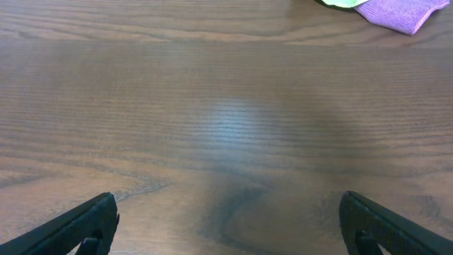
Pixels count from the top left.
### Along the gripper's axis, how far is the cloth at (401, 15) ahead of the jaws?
23.6 cm or so.

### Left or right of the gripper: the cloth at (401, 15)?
Looks like right.

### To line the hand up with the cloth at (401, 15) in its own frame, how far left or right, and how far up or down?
Move the gripper 21.3 cm right and 7.9 cm up.

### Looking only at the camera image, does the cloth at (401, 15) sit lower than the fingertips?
No.

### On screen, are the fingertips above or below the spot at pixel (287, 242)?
The fingertips appear above the spot at pixel (287, 242) in the shot.

